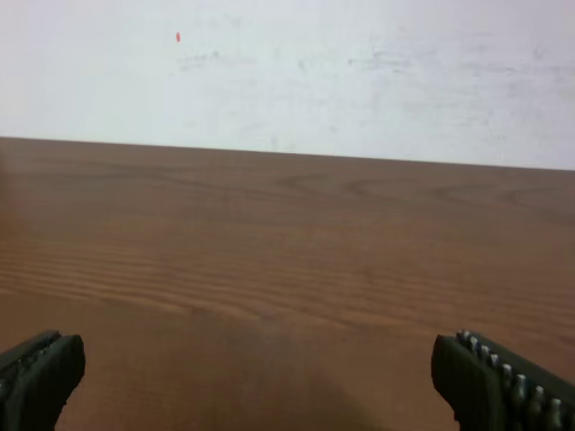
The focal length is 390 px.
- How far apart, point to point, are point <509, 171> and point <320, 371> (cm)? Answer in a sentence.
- The real-world distance between point <509, 171> and point <320, 371> is approximately 46.7 centimetres.
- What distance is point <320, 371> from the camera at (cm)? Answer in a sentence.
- In this image, the depth of point <320, 371> is roughly 28.3 centimetres.
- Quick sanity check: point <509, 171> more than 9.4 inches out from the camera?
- yes
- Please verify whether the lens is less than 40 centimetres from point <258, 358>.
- yes
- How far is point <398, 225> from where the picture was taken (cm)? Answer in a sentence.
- From the viewpoint of this photo, point <398, 225> is 45.5 centimetres away.
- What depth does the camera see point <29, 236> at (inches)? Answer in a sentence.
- Looking through the camera, point <29, 236> is about 15.9 inches away.
